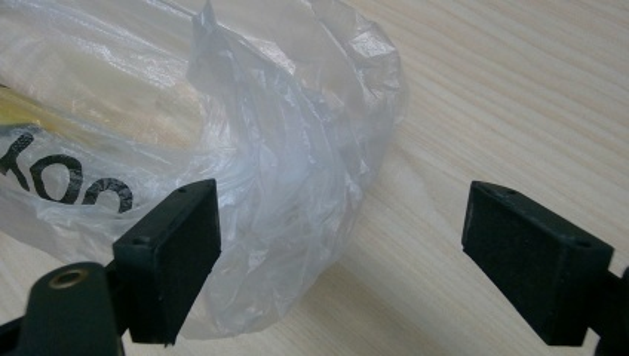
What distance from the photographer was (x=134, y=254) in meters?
0.06

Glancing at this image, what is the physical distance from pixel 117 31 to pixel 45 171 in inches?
4.46

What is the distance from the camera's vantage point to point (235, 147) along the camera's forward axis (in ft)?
0.58

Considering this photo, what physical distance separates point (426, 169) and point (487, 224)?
0.09 m

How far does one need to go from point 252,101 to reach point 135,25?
11.0 centimetres

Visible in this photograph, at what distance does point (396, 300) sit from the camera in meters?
0.15

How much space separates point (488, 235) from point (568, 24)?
193 millimetres

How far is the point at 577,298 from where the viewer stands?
0.218ft

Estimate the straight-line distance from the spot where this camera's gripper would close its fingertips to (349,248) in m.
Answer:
0.06

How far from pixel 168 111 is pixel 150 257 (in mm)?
155

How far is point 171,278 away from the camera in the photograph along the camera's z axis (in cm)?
6.8

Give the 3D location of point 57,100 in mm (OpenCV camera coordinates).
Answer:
(-162, -49, 202)

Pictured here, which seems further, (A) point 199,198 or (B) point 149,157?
(B) point 149,157

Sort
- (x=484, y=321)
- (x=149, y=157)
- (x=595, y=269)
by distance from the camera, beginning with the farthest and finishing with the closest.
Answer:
1. (x=149, y=157)
2. (x=484, y=321)
3. (x=595, y=269)

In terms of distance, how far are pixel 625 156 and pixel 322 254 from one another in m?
0.17

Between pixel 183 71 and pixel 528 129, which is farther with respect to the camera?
pixel 183 71

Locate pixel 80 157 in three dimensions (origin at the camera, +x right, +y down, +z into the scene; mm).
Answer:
(-118, -10, 162)

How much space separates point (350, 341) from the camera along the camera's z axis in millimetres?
150

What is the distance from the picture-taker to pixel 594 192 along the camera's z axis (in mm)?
166

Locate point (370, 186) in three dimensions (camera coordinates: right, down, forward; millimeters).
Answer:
(30, 5, 173)

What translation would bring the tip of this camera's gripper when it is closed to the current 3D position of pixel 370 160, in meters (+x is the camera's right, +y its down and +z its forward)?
(0.022, -0.016, 0.064)

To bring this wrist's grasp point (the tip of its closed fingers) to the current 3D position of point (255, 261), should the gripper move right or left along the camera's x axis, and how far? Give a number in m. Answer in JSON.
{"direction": "left", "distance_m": 0.036}

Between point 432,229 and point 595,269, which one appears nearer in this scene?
point 595,269

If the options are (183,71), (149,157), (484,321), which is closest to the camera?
(484,321)

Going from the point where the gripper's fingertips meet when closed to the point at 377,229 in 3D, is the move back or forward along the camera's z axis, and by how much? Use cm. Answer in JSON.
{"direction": "forward", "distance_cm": 5.4}

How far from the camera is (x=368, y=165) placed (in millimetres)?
176

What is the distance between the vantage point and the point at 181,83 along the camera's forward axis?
0.20m
